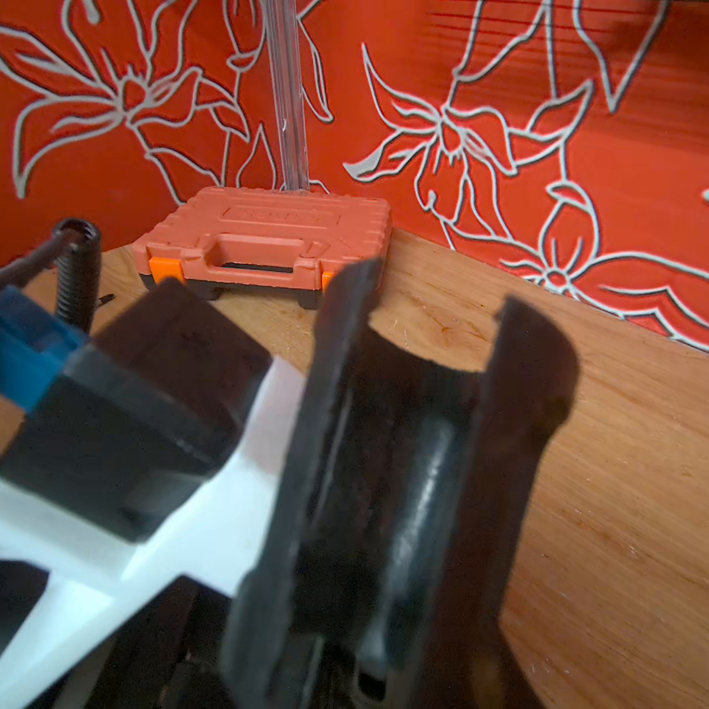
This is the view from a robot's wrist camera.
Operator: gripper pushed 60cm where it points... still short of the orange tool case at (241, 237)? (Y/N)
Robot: N
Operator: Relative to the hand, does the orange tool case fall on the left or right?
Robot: I'm going with left.
